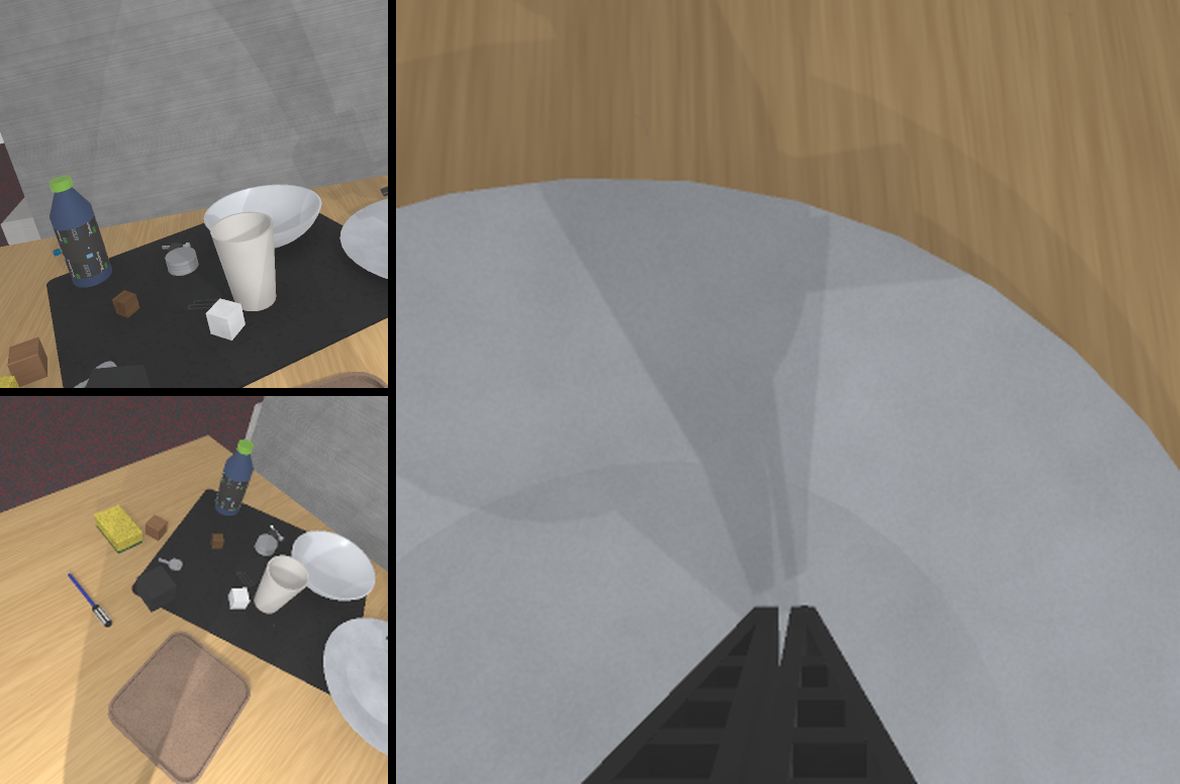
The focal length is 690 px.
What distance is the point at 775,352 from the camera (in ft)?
0.440

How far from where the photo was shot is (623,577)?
0.419 feet

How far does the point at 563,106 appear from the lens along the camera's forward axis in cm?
15.4

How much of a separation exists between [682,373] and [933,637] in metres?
0.071

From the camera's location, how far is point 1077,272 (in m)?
0.166

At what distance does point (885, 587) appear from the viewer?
135 millimetres

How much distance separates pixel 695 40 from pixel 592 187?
5.9cm

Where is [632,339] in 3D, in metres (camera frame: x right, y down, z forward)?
(-0.029, -0.010, 0.130)

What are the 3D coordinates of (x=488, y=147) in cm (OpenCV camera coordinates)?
(-6.3, -5.2, 14.9)

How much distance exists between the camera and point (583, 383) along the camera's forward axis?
129 mm

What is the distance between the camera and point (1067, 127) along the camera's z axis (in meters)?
0.175

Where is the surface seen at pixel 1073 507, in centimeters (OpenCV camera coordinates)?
(5.7, 2.3, 13.4)

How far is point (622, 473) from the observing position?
0.132 meters

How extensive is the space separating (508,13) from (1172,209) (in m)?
0.167

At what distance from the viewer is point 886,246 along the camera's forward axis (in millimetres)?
134

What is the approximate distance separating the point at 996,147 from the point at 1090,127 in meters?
0.029

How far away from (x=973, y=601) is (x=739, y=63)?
5.18 inches
